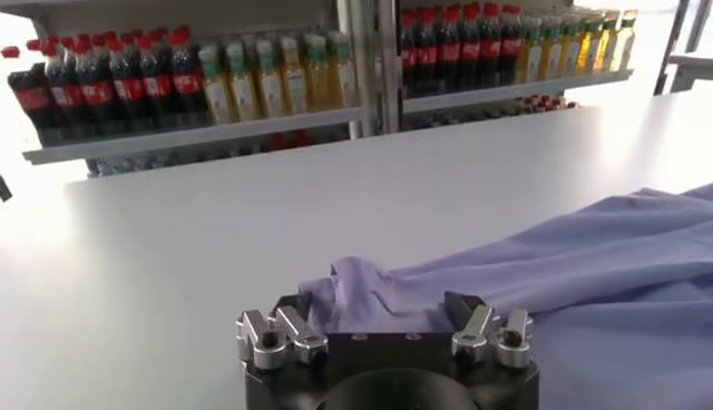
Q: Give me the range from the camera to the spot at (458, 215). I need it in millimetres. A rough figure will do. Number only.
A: 358
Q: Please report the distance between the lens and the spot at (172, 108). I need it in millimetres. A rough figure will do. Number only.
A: 978
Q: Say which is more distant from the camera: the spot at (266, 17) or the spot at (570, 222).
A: spot at (266, 17)
